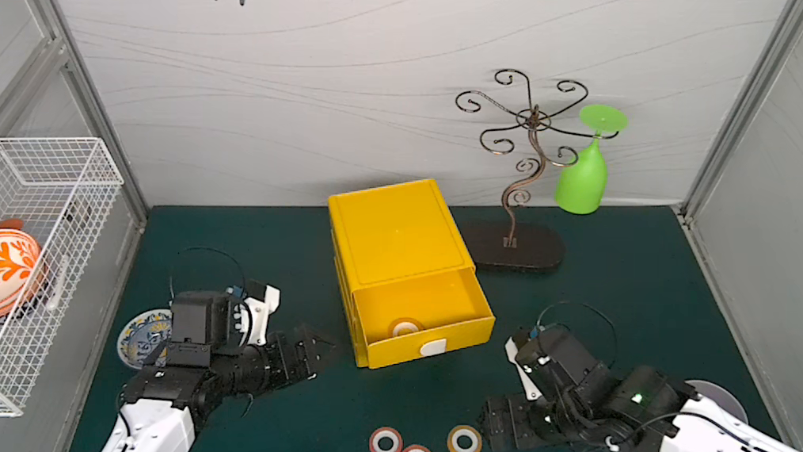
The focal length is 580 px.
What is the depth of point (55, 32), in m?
0.931
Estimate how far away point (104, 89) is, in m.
1.050
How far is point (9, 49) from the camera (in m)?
0.856
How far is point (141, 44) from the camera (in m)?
0.977
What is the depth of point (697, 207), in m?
1.246
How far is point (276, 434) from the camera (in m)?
0.923
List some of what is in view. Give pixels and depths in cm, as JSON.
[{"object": "yellow plastic drawer cabinet", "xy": [408, 277], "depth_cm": 82.5}, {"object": "green plastic wine glass", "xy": [579, 185], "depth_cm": 97.3}, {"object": "bronze scroll metal stand", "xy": [511, 240], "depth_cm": 116.2}]
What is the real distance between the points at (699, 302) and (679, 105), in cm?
37.4
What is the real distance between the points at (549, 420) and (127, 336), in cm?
71.6
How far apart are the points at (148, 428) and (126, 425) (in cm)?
2.2
